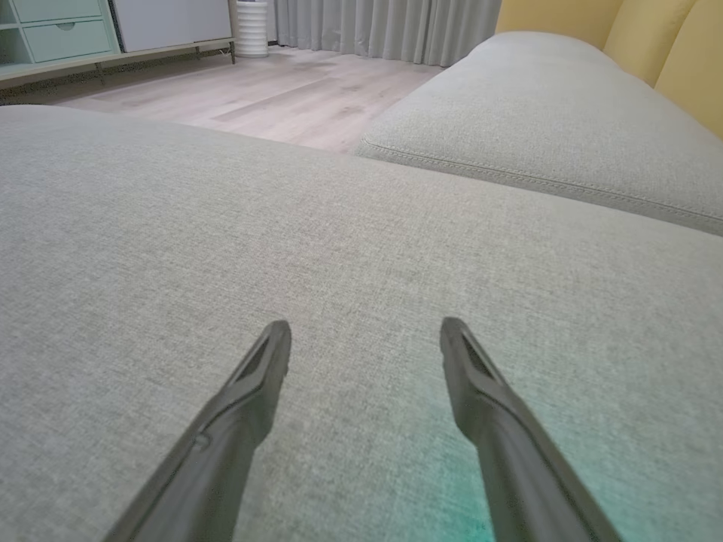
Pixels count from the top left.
> ok so point [544, 24] and point [195, 171], which one is further away from the camera in this shot
point [544, 24]
> Estimate how far from the lens point [385, 235] is.
19.0 centimetres
> what is distance of point [516, 339] to the camera
13.7 centimetres
> Depth of point [652, 246] from the viewer?
21.6 centimetres
> Guess how far point [303, 111] is from the lens.
186.6 centimetres
> How far is it from point [385, 235] over to point [652, 246]?
16.1 centimetres
> How far back from the lens is point [611, 77]?
89.5 centimetres
